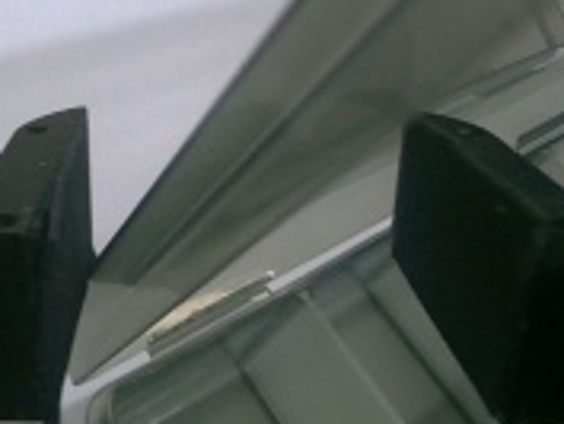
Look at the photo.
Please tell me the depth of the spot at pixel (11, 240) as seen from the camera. 7.1 cm.
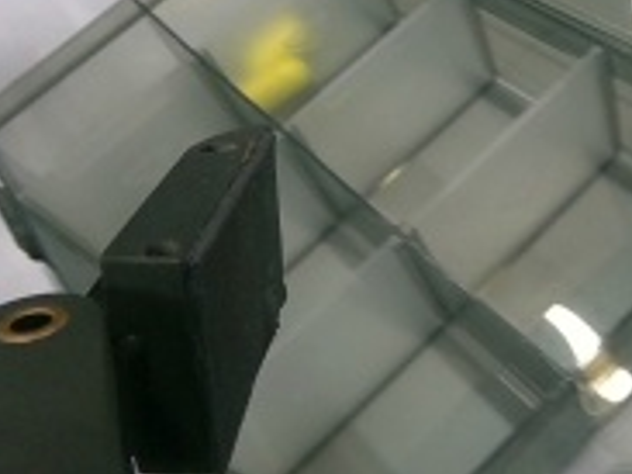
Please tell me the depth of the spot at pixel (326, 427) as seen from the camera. 18.4 cm.
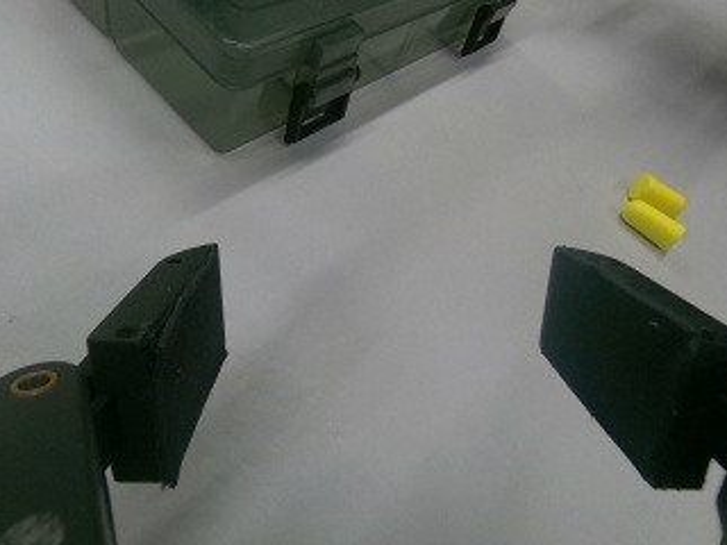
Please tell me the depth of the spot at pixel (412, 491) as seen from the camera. 13.5 cm.
